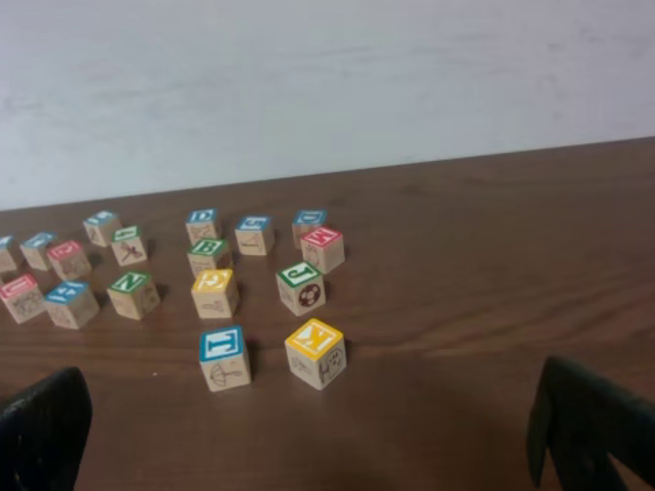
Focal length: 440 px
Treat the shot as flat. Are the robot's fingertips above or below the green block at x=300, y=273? Below.
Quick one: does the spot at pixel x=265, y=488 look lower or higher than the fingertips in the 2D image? Lower.
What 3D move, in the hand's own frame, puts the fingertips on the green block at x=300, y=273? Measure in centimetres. 0.5 cm to the left / 10.5 cm down / 25.3 cm forward.
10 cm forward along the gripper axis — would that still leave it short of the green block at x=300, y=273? yep
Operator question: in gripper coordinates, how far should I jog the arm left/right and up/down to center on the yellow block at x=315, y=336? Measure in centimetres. 0.7 cm to the right / 11.3 cm down.
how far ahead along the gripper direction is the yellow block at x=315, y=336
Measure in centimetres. Roughly 17.8 cm.
